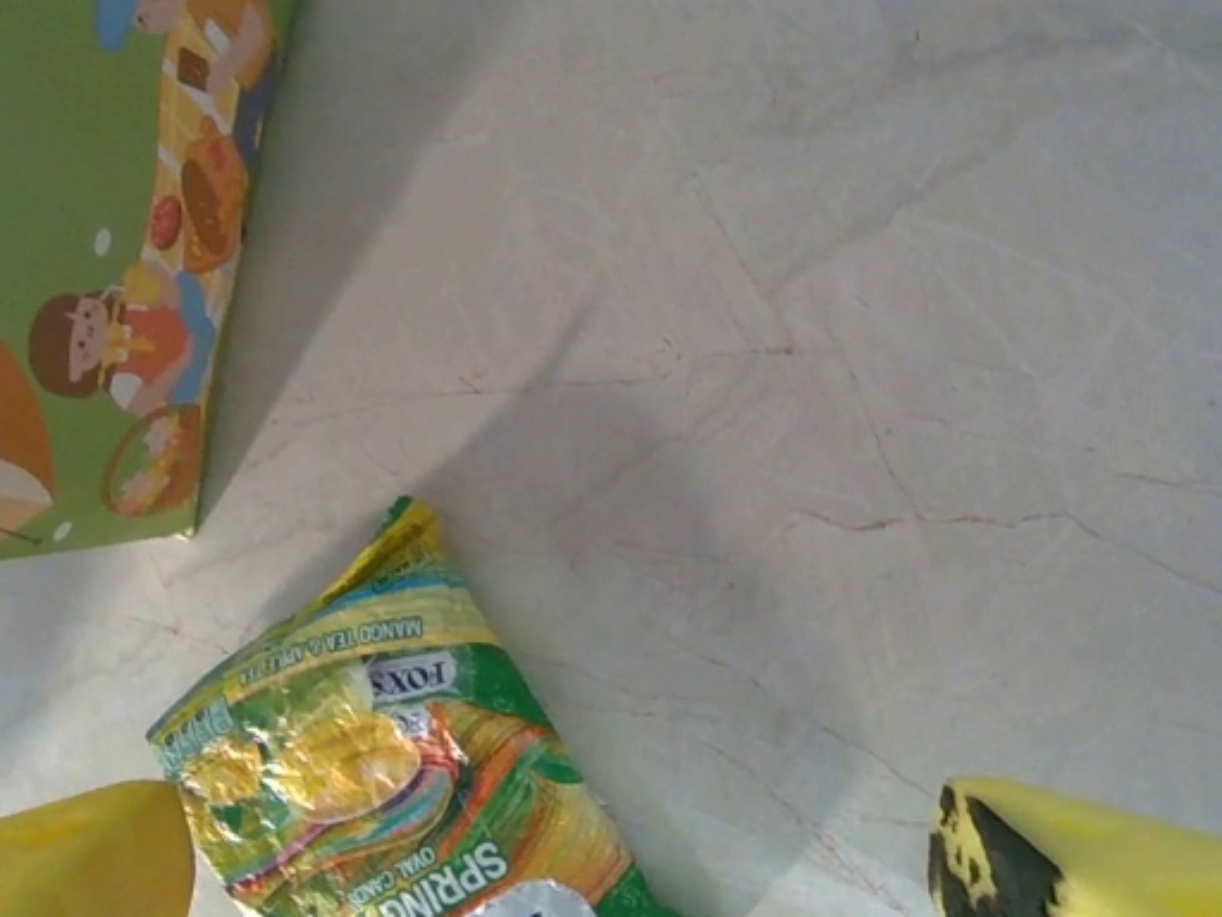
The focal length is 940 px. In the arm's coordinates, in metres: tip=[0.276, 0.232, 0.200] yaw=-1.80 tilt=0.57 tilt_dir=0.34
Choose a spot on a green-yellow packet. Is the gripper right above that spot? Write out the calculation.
Green-yellow packet: pixel (416, 820)
Going straight down, the gripper lands at: (766, 603)
Gap right in the image ~ -0.098 m
Gap up in the image ~ -0.064 m
Image right, in the arm's axes = (cos(yaw), sin(yaw)) = (cos(-1.80), sin(-1.80)) = (-0.227, -0.974)
Image up, in the arm's axes = (-sin(yaw), cos(yaw)) = (0.974, -0.227)
Move = gap right * image right + gap up * image up = -0.098 * (-0.227, -0.974) + (-0.064) * (0.974, -0.227) = (-0.040, 0.110) m
Goal = tip + move = (0.276, 0.232) + (-0.040, 0.110) = (0.236, 0.342) m
Distance to move = sqrt((-0.040)**2 + 0.110**2) = 0.117 m
Lined up (within 0.02 m)? 0.117 >= 0.02, so no
